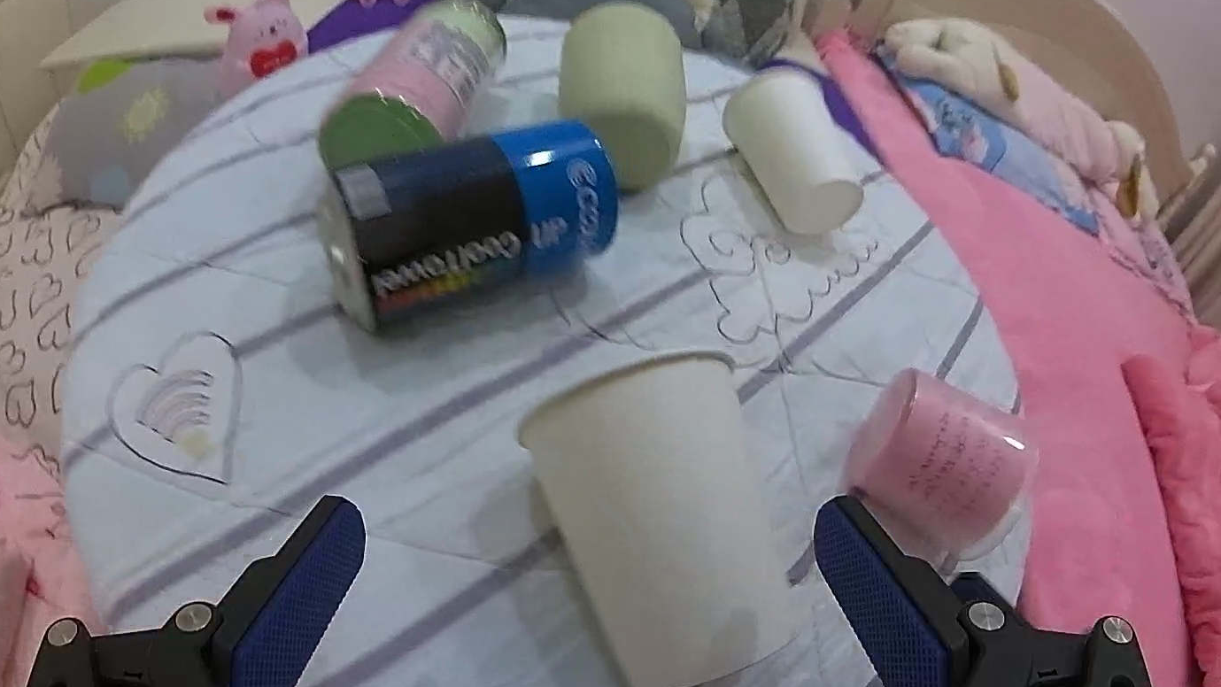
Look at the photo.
What is the distance between the blue can seen at (422,230) and the white paper cup seen at (639,454), measured point to point? Answer in cm.
Answer:
~10.4 cm
Which of the two, the blue can or the white paper cup seen at (639,454), is further from the camera?
Answer:
The blue can
Width of the white paper cup seen at (639,454) please. Answer in cm.
Answer:
~5.5 cm
